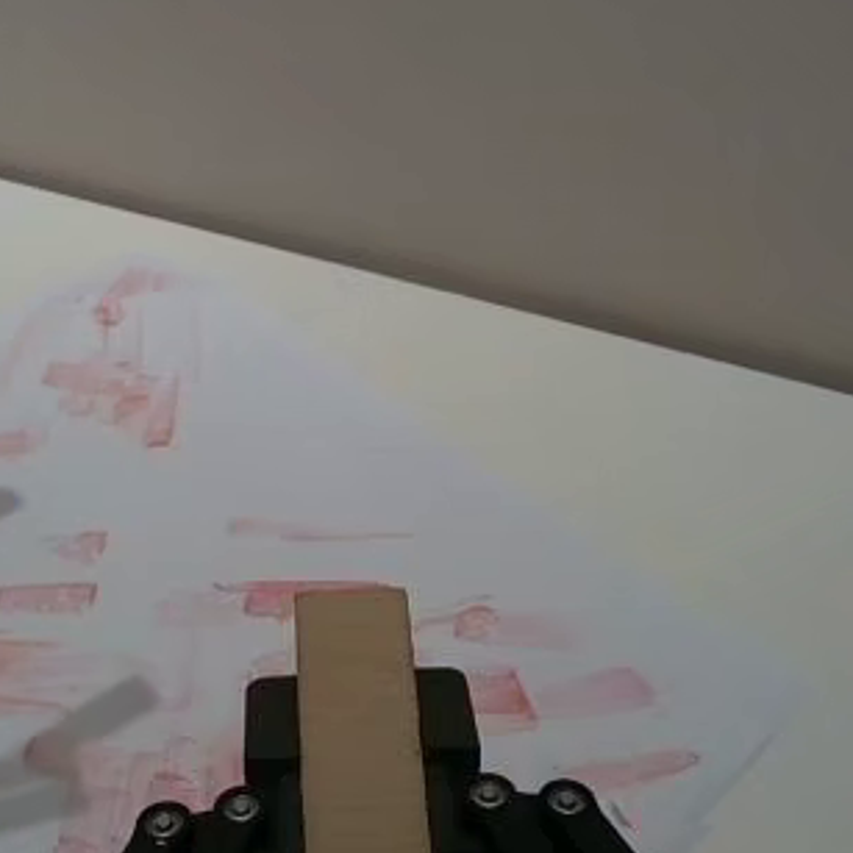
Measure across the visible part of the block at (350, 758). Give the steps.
Real size ≈ 1.6 cm
Edge pixels: (302, 762), (421, 754)
Apparent size = √((421 − 302)² + (762 − 754)²) = 119 px
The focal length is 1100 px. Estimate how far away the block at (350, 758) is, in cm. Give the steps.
Depth = focal length × real size / apparent size = 1100 × 1.6 / 119 = 14.8 cm
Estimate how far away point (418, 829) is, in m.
0.144
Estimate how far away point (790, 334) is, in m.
0.384
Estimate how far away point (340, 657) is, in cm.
16.0
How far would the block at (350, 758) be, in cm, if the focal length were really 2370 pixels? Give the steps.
Depth = focal length × real size / apparent size = 2370 × 1.6 / 119 = 31.9 cm
